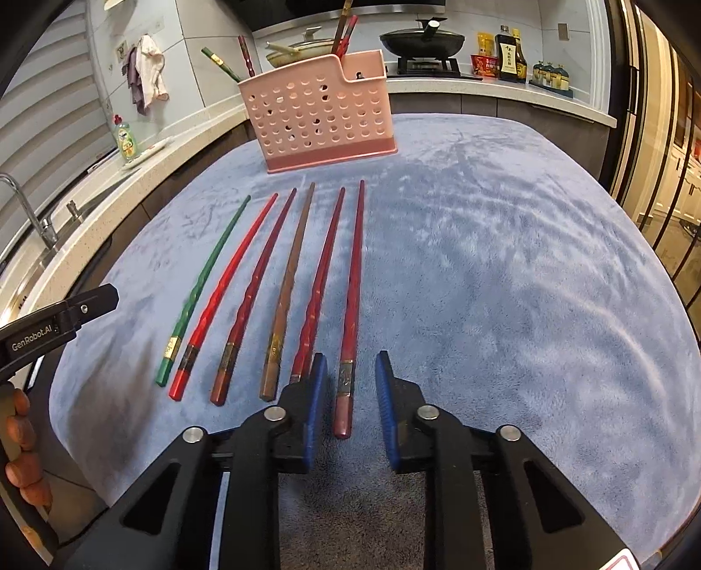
- Which is closer: the spot at pixel [418, 265], the pink utensil holder located at [322, 112]? Answer in a sentence.
- Of the spot at pixel [418, 265] and the pink utensil holder located at [322, 112], the camera is closer to the spot at pixel [418, 265].
- Let me check the distance from the blue-covered desk located at [504, 272] to the pink utensil holder located at [322, 112]. Answer in a sentence.
- The blue-covered desk located at [504, 272] and the pink utensil holder located at [322, 112] are 273 mm apart.
- Report the point-to-point distance between the spot at pixel [432, 271] and the spot at pixel [512, 437]. Answer in a sentence.
- The direct distance between the spot at pixel [432, 271] and the spot at pixel [512, 437] works out to 123 mm.
- Is the spot at pixel [282, 394] nearer to the camera than the spot at pixel [432, 271], or the other way round? Answer in a sentence.
- In the depth comparison of the spot at pixel [432, 271] and the spot at pixel [282, 394], the closer one is the spot at pixel [282, 394].
- How much deeper does the blue-covered desk located at [504, 272] sit in the image than the spot at pixel [512, 437]? Answer in a sentence.
- The difference in camera distance, the blue-covered desk located at [504, 272] minus the spot at pixel [512, 437], is 97 mm.
- Camera distance of the spot at pixel [122, 321]? Answer in a sentence.
- In this image, the depth of the spot at pixel [122, 321] is roughly 200 mm.
- What's the z-distance of the spot at pixel [312, 391] from the camera? Answer in a sentence.
- Relative to the camera, the spot at pixel [312, 391] sits at a depth of 92 mm.
- Is the spot at pixel [520, 248] less than 85 mm out from the lens?
- No.
